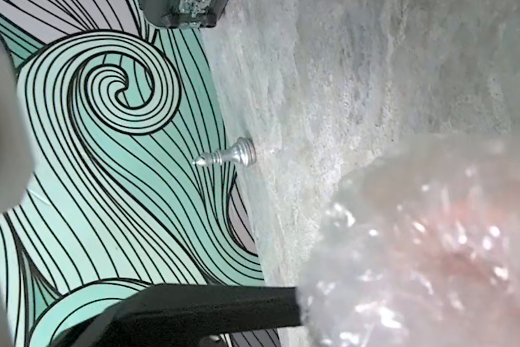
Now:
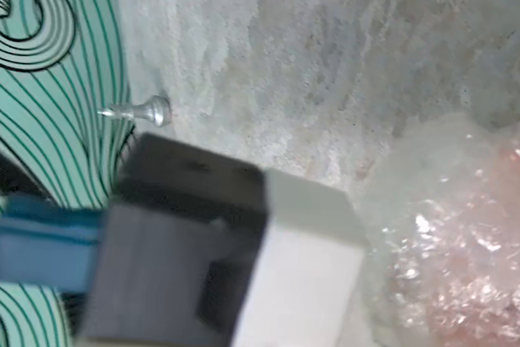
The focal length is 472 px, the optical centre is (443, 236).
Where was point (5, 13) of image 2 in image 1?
[124, 86]
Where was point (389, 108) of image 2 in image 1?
[421, 116]
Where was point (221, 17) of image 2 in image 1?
[271, 49]
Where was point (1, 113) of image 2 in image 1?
[131, 175]
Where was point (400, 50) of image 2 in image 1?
[420, 44]
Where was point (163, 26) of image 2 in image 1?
[236, 70]
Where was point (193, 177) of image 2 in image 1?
moved
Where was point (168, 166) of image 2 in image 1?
moved
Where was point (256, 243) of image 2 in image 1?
moved
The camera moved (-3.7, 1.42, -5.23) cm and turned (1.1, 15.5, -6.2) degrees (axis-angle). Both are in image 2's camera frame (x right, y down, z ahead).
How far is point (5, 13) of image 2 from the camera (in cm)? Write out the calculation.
Same point in image 1: (124, 86)
Lens distortion: small, but non-square pixels can throw off triangulation
Estimated depth ≈ 51.2 cm
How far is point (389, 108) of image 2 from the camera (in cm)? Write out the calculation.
Same point in image 1: (421, 116)
Lens distortion: small, but non-square pixels can throw off triangulation
Estimated depth ≈ 27.9 cm
